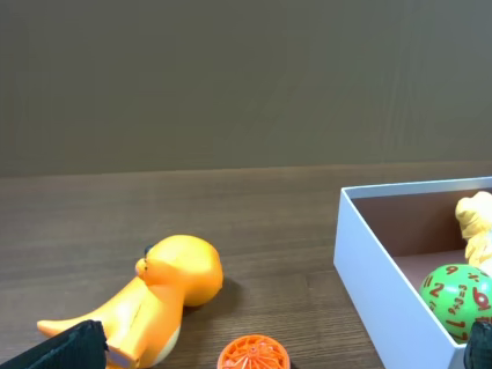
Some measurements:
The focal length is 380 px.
**Robot self-check: advance 300 mm in gripper direction; still short of the green ball? Return a boolean.**
false

**To grab the box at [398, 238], do I steer left or right? Reply in plain English.**
Confirmed: right.

**Checking alignment with the green ball: does the arm go left or right? Reply in plain English.**
Confirmed: right.

**fingertips to the box, forward component along the approach axis only, in mm? A rough figure will do. Reply in plain English.**
278 mm along the approach axis.

